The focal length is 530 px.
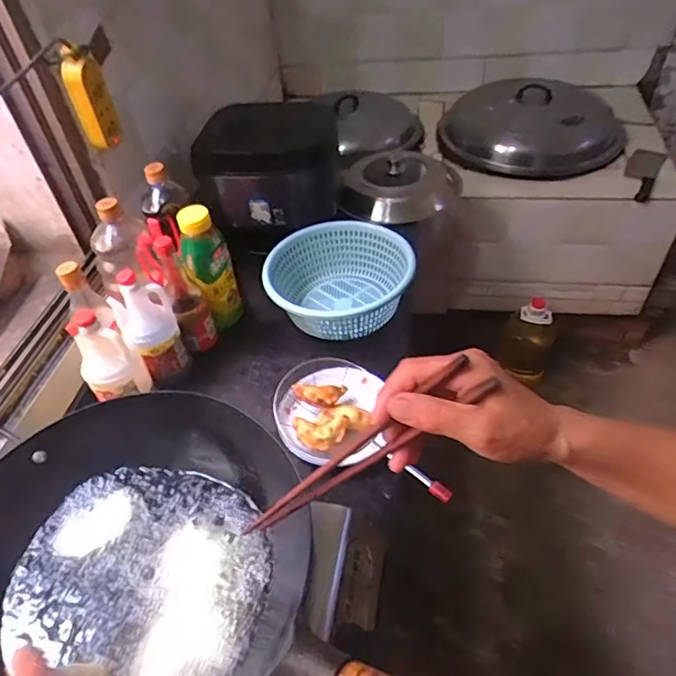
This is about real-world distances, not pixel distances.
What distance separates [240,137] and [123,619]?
0.903m

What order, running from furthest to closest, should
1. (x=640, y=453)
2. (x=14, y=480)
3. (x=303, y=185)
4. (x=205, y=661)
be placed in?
(x=303, y=185)
(x=14, y=480)
(x=205, y=661)
(x=640, y=453)

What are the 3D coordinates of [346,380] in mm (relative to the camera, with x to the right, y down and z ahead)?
(14, 71, 877)

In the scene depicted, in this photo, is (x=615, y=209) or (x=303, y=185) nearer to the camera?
(x=303, y=185)

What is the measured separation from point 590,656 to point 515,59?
70.58 inches

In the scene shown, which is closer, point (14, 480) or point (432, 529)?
point (14, 480)

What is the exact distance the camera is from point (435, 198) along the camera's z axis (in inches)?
51.47

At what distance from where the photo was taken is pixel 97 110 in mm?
850

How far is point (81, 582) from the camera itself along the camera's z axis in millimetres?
529

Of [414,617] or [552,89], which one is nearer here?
[414,617]

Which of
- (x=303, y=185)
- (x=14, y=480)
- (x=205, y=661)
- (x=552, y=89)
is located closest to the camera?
(x=205, y=661)

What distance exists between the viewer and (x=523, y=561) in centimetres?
137.4

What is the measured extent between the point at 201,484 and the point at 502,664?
43.58 inches

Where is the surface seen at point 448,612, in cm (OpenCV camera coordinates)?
(28.2, 70.1, 136.3)

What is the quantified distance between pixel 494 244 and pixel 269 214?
710mm

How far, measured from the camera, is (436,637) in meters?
1.346

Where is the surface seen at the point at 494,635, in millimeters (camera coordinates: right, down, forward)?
(394, 749, 1343)

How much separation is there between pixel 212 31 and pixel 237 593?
3.979ft

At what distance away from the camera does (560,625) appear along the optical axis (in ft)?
4.373

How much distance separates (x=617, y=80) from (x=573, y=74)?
15.5 centimetres

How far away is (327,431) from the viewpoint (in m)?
0.785

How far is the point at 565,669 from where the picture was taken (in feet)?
4.268

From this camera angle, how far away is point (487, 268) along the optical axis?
159.3 cm
